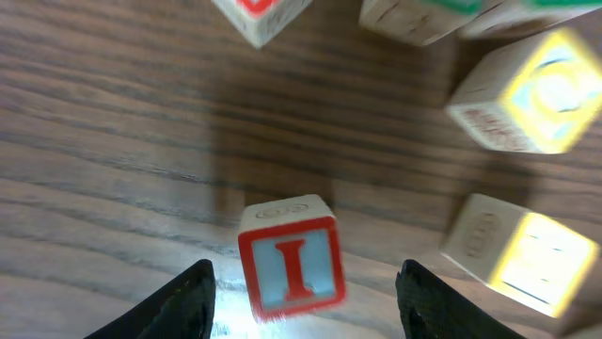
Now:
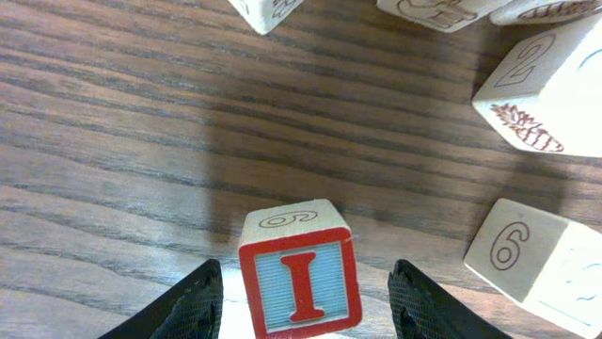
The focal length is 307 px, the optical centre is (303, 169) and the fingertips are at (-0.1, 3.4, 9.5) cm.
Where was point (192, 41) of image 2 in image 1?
[195, 54]
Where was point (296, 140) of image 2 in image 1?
[290, 142]
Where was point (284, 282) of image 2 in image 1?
[278, 265]
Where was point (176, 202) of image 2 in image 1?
[181, 198]
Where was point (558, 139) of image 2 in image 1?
[522, 139]
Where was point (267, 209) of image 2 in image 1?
[263, 203]
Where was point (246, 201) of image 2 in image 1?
[244, 197]
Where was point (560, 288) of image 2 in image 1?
[524, 271]
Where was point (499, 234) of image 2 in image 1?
[472, 226]
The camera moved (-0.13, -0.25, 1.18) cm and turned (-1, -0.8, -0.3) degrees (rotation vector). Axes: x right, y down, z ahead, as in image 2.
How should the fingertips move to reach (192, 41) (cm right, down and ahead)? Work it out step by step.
In image 1: (195, 54)
Lens distortion: small
Without the rotation = (195, 54) rotated by (1, 0.8, 0.3) degrees = (200, 48)
Parallax in x = 200 - 192 = 8 px, too small to triangulate
Depth by eye ≈ 9.7 cm
Right of the camera = (x - centre x) × depth / focal length = (192 - 303) × 9.7 / 307 = -3.5 cm
Down from the camera = (y - centre y) × depth / focal length = (41 - 169) × 9.7 / 307 = -4.0 cm
From the fingertips = (right, down, depth) - fingertips = (-3.5, -4.0, 9.7) - (-0.1, 3.4, 9.5) = (-3.4, -7.4, 0.2) cm
Would closing now pinch that exact spot? no
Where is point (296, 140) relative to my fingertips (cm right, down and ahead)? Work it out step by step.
In image 1: (290, 142)
Lens distortion: small
Without the rotation = (290, 142) rotated by (1, 0.8, 0.3) degrees = (294, 137)
Parallax in y = 137 - 140 = -3 px, too small to triangulate
Depth by eye ≈ 10.5 cm
Right of the camera = (x - centre x) × depth / focal length = (296 - 303) × 10.5 / 307 = -0.2 cm
Down from the camera = (y - centre y) × depth / focal length = (140 - 169) × 10.5 / 307 = -1.0 cm
From the fingertips = (right, down, depth) - fingertips = (-0.2, -1.0, 10.5) - (-0.1, 3.4, 9.5) = (-0.1, -4.4, 1.0) cm
Would closing now pinch that exact spot? no
